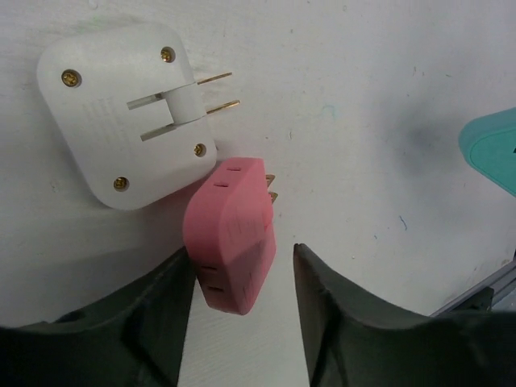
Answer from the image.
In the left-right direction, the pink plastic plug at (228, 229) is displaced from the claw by 0.2in left.
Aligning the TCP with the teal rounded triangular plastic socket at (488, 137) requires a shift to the right.
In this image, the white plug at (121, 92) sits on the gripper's left.
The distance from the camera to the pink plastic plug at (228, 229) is 4.5in.
